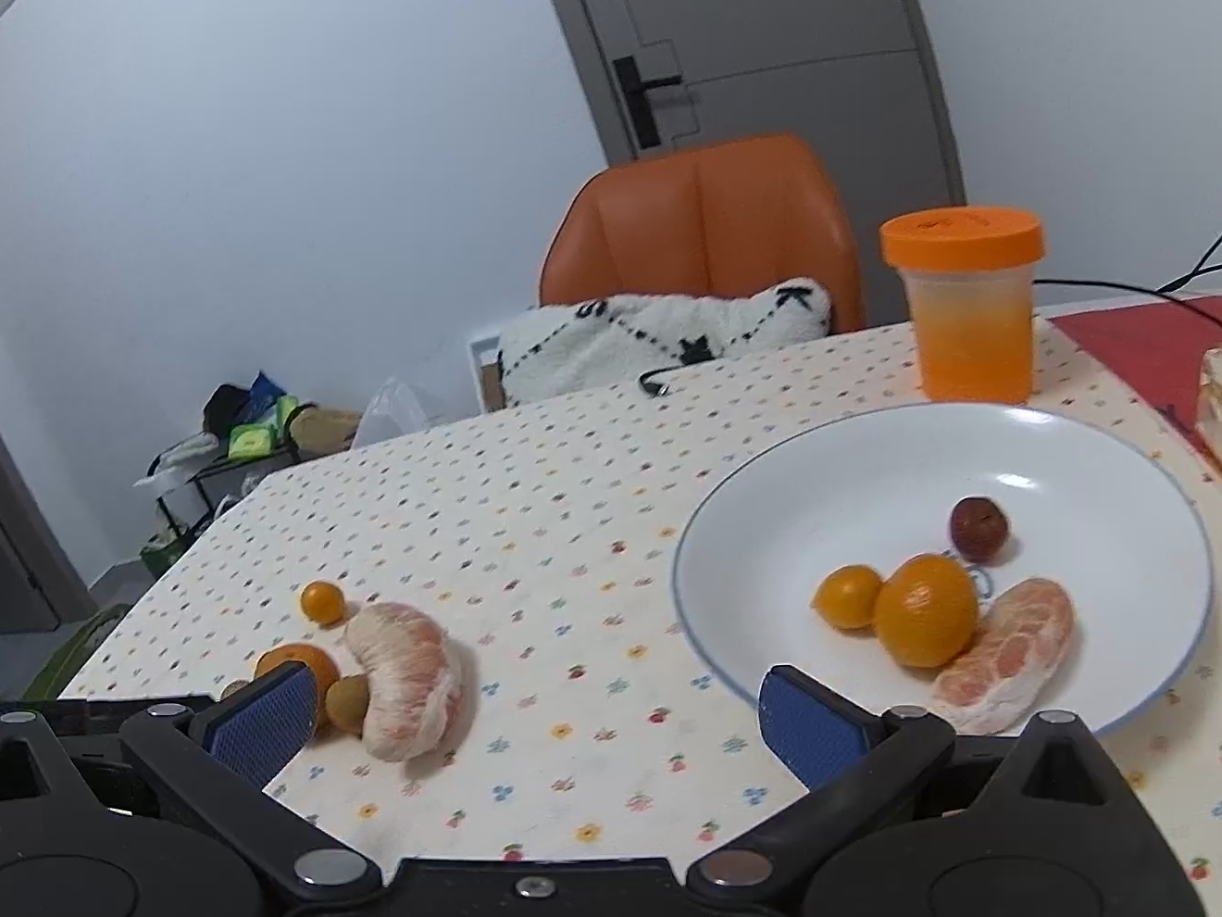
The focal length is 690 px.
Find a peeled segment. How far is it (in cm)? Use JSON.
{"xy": [405, 653], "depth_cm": 28.7}
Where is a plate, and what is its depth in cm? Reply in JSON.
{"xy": [867, 486], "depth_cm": 29.3}
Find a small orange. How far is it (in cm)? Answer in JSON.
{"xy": [929, 603], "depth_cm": 19.4}
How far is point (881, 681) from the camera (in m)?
0.21
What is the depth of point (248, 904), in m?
0.05
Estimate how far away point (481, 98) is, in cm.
152.3
